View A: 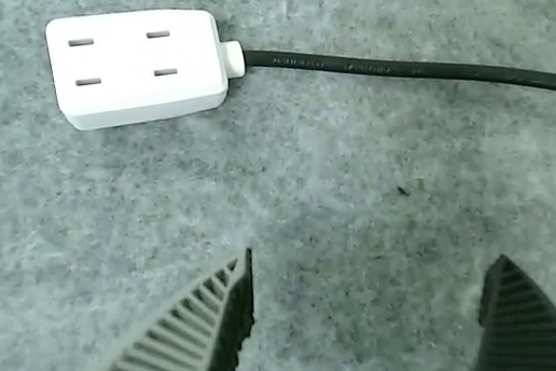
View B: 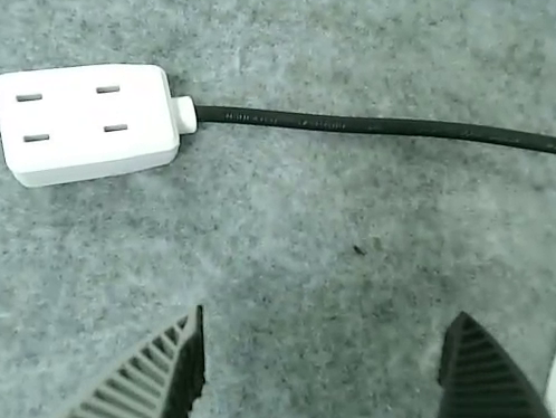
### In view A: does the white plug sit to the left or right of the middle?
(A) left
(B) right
(A)

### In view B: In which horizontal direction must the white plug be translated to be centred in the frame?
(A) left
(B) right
(B)

